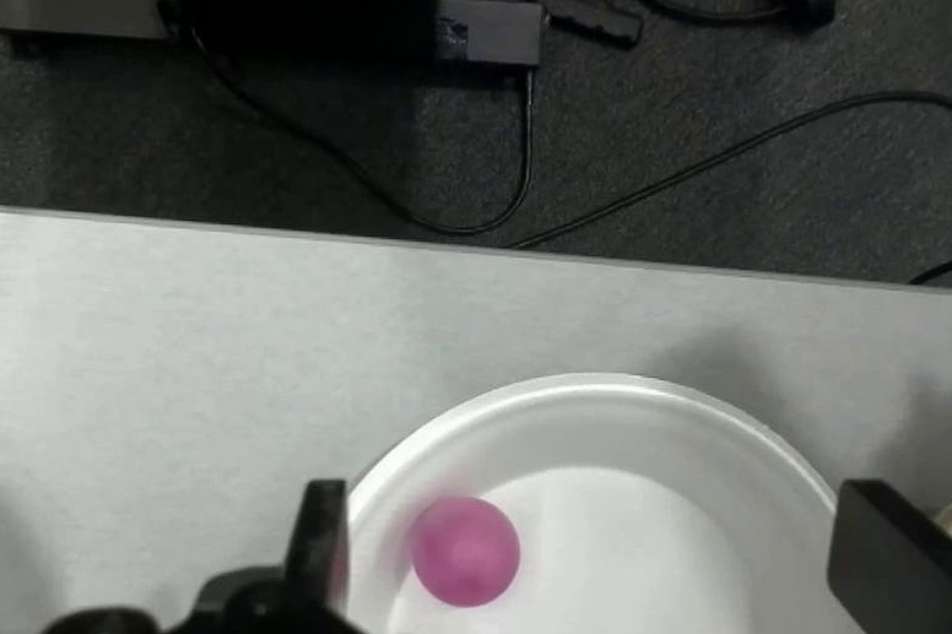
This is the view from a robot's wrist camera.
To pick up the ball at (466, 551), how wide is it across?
41 millimeters
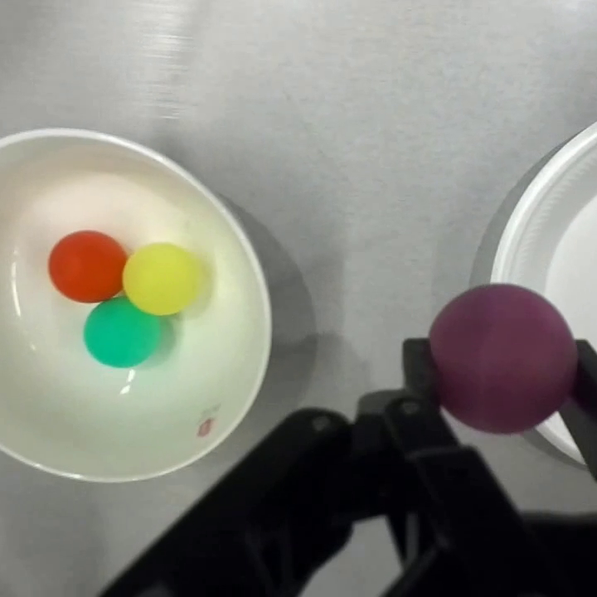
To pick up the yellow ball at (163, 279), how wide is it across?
42 millimeters
